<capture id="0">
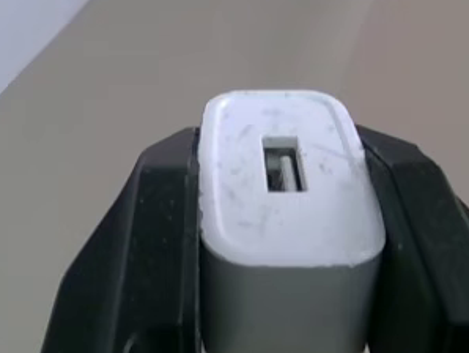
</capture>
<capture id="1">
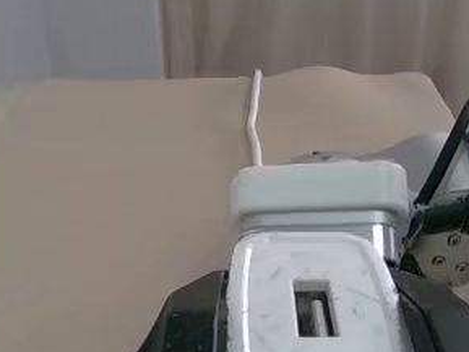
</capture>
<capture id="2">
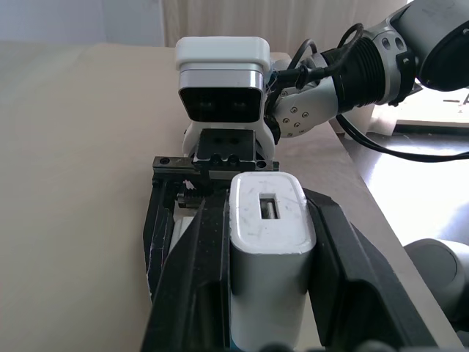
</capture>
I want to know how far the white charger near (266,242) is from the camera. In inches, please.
approximately 2.8 inches
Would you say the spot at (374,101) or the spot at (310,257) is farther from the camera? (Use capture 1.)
the spot at (374,101)
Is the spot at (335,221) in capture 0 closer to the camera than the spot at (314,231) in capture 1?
yes
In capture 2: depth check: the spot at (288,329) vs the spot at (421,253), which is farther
the spot at (421,253)
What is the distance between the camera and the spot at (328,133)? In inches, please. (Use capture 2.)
approximately 13.2 inches
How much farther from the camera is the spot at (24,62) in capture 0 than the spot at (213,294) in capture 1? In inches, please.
24.5 inches
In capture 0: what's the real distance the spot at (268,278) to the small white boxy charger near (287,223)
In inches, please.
approximately 0.3 inches
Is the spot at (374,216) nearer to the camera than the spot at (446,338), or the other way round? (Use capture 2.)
the spot at (446,338)
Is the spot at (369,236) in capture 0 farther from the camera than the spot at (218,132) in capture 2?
no
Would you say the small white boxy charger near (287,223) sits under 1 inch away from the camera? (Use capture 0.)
no
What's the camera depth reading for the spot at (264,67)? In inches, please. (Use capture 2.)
approximately 5.5 inches
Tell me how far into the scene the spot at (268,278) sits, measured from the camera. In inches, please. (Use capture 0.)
approximately 2.8 inches
